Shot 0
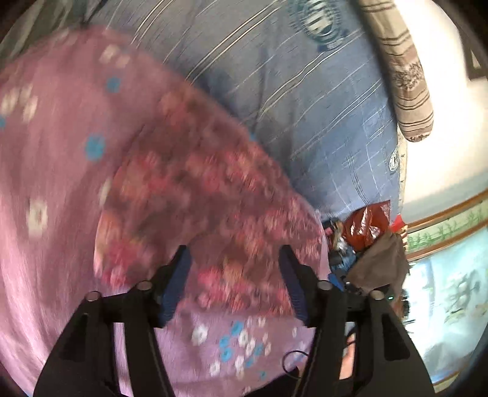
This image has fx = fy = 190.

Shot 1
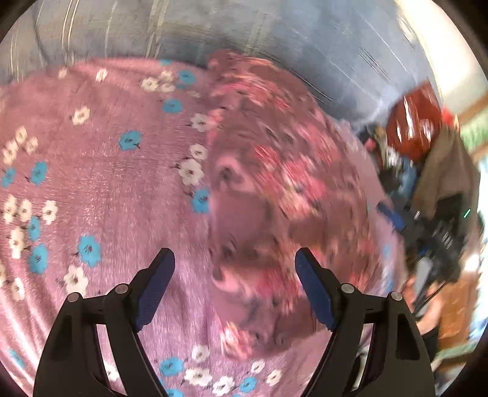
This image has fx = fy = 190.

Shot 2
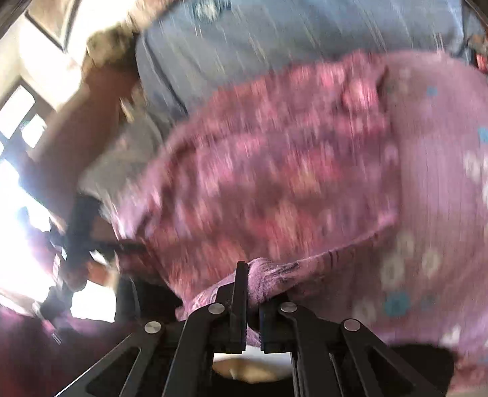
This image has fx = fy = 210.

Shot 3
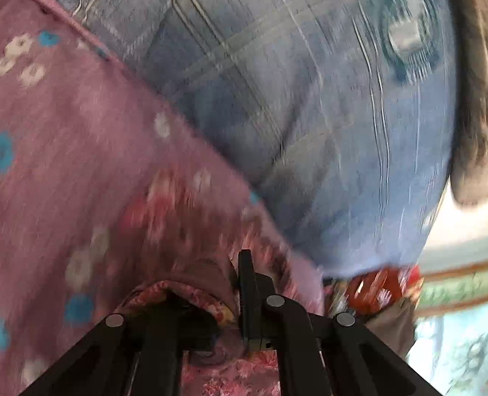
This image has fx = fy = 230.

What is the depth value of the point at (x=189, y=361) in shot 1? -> 103 millimeters
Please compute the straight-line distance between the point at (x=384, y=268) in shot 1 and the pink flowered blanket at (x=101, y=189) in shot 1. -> 415 millimeters
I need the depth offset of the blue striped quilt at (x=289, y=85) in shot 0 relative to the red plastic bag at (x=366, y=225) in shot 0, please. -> -304 millimeters
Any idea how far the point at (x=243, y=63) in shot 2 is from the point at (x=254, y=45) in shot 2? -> 67 millimeters
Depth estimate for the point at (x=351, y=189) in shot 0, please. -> 545 millimeters
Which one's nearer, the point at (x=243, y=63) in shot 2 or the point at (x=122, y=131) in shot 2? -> the point at (x=243, y=63) in shot 2
